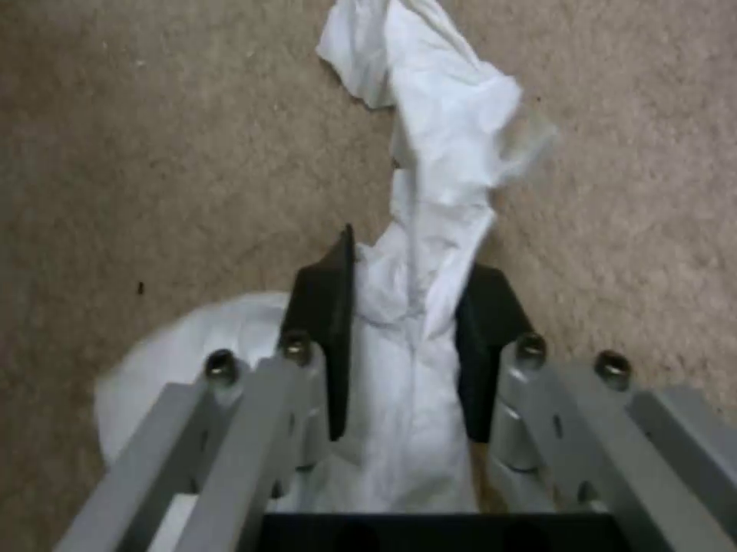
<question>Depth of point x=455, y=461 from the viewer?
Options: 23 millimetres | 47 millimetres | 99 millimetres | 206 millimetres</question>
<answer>99 millimetres</answer>
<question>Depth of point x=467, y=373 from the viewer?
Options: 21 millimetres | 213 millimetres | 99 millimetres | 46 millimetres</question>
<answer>99 millimetres</answer>
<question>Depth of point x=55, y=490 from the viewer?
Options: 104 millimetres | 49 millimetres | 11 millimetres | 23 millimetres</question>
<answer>104 millimetres</answer>
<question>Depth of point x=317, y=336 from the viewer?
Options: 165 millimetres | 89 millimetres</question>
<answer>89 millimetres</answer>
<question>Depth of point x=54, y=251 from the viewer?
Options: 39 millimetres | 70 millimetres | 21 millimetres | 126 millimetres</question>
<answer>126 millimetres</answer>
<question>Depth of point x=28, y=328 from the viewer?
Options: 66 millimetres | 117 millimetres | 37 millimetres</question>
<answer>117 millimetres</answer>
